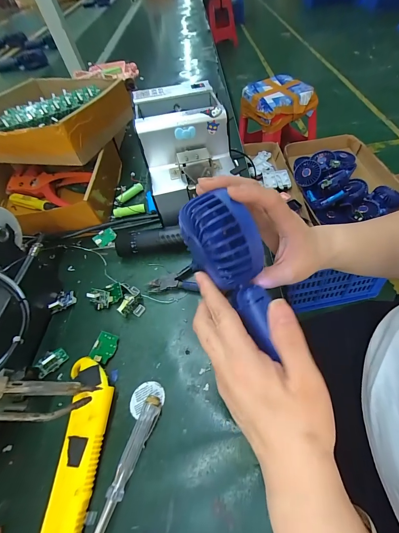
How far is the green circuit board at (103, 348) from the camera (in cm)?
30.3
